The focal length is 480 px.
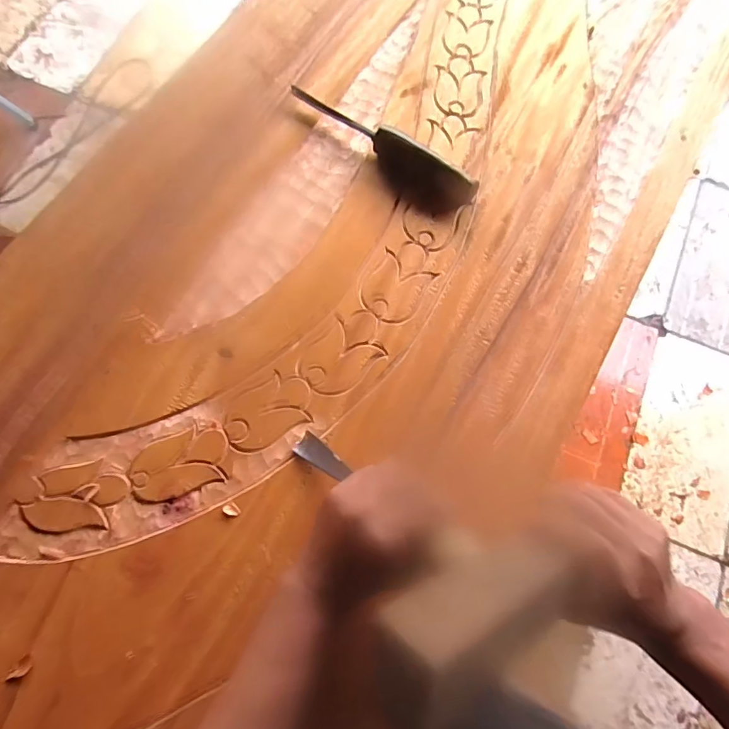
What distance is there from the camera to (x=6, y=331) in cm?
48.1

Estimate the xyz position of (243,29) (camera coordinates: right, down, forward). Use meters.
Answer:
(-0.150, -0.418, 0.597)

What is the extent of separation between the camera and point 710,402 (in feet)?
4.672

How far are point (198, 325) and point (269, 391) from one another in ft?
0.343

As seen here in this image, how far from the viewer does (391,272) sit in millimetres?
512

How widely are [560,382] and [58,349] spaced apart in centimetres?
50.1

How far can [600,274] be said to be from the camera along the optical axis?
0.519 meters

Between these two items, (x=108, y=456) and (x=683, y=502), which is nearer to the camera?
(x=108, y=456)

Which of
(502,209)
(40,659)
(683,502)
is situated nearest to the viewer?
(40,659)

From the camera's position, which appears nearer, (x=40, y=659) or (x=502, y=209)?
(x=40, y=659)

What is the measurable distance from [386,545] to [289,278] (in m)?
0.291

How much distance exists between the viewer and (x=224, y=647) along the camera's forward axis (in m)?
0.400

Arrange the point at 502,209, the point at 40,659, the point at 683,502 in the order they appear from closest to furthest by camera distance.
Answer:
the point at 40,659 < the point at 502,209 < the point at 683,502

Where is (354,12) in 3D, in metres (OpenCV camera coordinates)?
(-0.013, -0.453, 0.615)

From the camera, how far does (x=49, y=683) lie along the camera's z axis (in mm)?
386

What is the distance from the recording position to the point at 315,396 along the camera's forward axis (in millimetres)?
469

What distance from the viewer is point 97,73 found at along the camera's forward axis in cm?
172.9

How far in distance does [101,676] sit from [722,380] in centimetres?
167.6

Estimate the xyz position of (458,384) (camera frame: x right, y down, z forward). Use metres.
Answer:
(0.093, 0.020, 0.474)

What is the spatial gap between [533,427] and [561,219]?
0.241 metres

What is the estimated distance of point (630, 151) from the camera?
568mm

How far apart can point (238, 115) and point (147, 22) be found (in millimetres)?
1748
